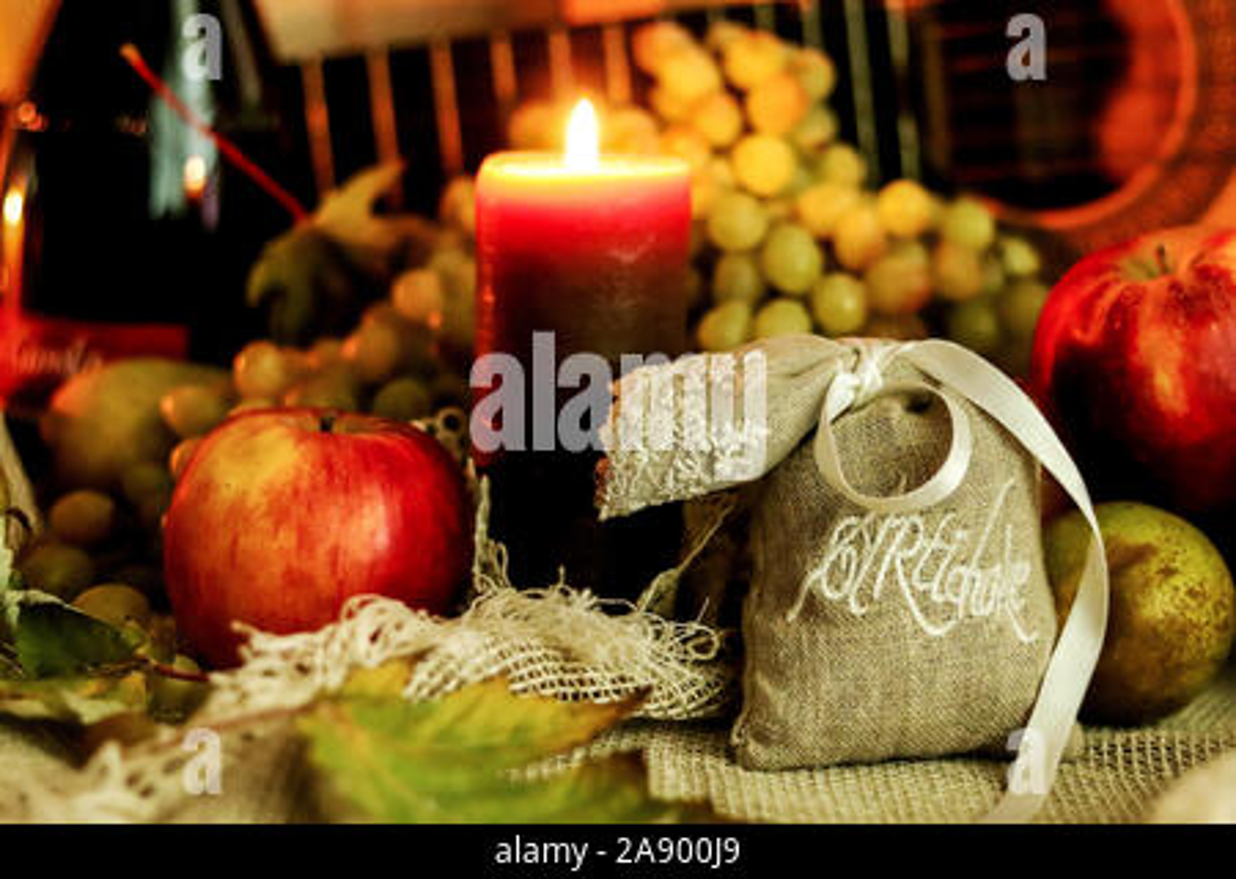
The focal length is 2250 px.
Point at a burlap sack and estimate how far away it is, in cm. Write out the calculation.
Location: (874, 550)
Endpoints: (704, 358), (1061, 754)
Apparent size = sqrt((1061 - 704)^2 + (754 - 358)^2) = 533 px
Actual size: about 13.0 cm
Distance from the camera = focal length * actual size / apparent size = 2250 * 13.0 / 533 = 54.9 cm
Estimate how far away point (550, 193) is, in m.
0.587
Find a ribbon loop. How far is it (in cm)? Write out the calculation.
Location: (866, 394)
Endpoints: (844, 341), (935, 504)
Apparent size = sqrt((935 - 844)^2 + (504 - 341)^2) = 187 px
Actual size: about 4.6 cm
Distance from the camera = focal length * actual size / apparent size = 2250 * 4.6 / 187 = 55.3 cm
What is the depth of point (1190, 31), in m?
0.822
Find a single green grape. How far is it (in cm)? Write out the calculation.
Location: (56, 569)
Endpoints: (17, 564), (92, 575)
Apparent size = sqrt((92 - 17)^2 + (575 - 564)^2) = 76 px
Actual size: about 2.2 cm
Distance from the camera = focal length * actual size / apparent size = 2250 * 2.2 / 76 = 65.1 cm
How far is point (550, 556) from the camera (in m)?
0.604
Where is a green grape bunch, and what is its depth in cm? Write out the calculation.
Location: (811, 204)
Endpoints: (635, 61), (1025, 358)
Apparent size = sqrt((1025 - 635)^2 + (358 - 61)^2) = 490 px
Actual size: about 15.8 cm
Distance from the camera = focal length * actual size / apparent size = 2250 * 15.8 / 490 = 72.6 cm
